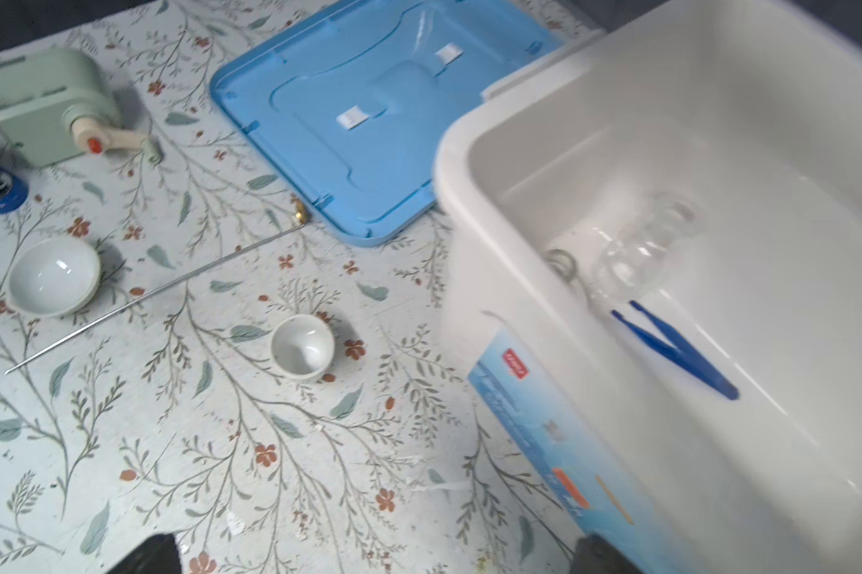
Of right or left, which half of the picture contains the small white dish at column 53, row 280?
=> Left.
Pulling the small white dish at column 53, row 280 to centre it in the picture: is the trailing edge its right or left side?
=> Left.
